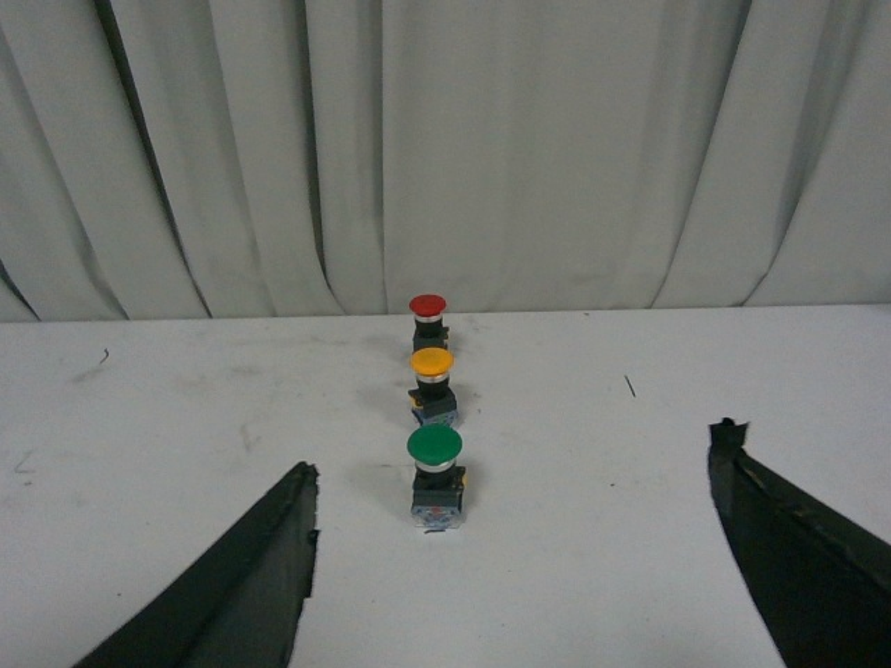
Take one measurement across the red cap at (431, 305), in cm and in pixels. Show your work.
True size ≈ 3.7 cm
Endpoints: (409, 305), (446, 305)
Size in the image = 446 − 409 = 37 px
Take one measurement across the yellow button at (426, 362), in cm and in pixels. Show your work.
True size ≈ 3.6 cm
Endpoints: (411, 362), (453, 362)
Size in the image = 453 − 411 = 42 px
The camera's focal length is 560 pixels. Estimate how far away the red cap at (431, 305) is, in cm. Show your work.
Depth = focal length × true size ÷ size in the image = 560 × 3.7 ÷ 37 = 56.0 cm
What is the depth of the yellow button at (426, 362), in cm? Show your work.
Depth = focal length × true size ÷ size in the image = 560 × 3.6 ÷ 42 = 48.0 cm
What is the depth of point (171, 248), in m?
0.640
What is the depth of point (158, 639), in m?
0.064
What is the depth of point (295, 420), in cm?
52.9
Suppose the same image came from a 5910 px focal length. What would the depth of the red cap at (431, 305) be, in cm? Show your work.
Depth = focal length × true size ÷ size in the image = 5910 × 3.7 ÷ 37 = 591.0 cm
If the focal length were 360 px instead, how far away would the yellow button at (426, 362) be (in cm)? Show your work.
Depth = focal length × true size ÷ size in the image = 360 × 3.6 ÷ 42 = 30.9 cm
